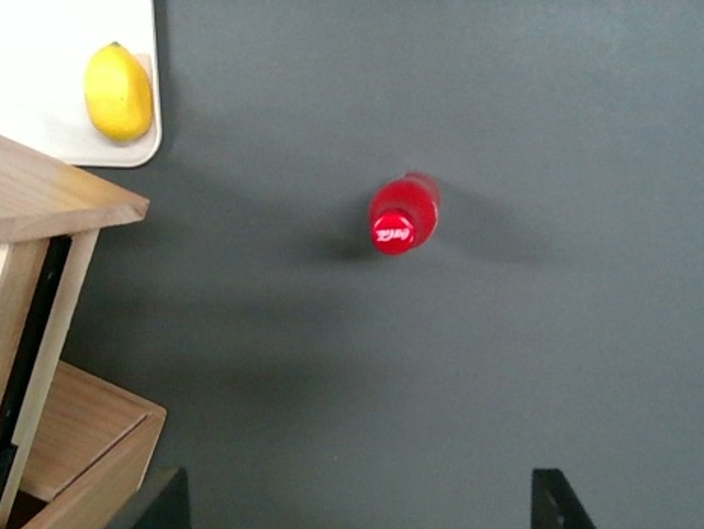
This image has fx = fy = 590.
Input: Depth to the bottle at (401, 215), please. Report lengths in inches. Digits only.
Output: 14.5
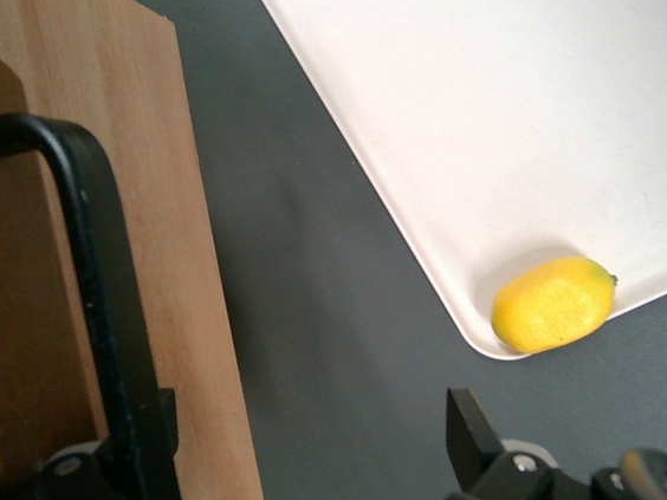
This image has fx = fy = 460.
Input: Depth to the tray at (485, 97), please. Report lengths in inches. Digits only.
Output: 12.6
